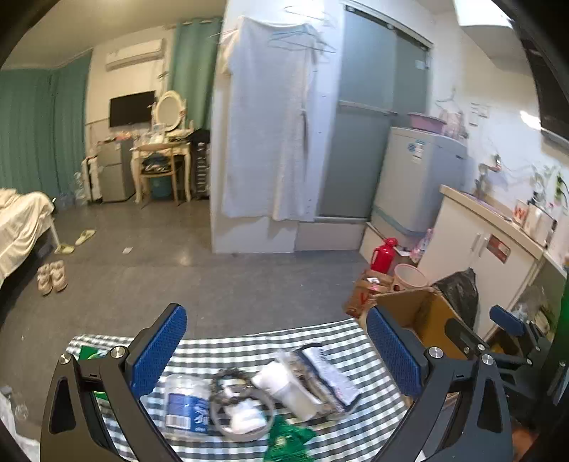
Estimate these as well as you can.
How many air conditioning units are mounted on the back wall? There is one air conditioning unit on the back wall.
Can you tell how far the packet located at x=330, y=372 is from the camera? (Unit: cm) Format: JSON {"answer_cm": 24.8}
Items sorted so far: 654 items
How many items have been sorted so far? 654 items
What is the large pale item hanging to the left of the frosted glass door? A piece of light-coloured fabric
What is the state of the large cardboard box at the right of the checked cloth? Open
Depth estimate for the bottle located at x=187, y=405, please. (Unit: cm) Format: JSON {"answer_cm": 19.3}
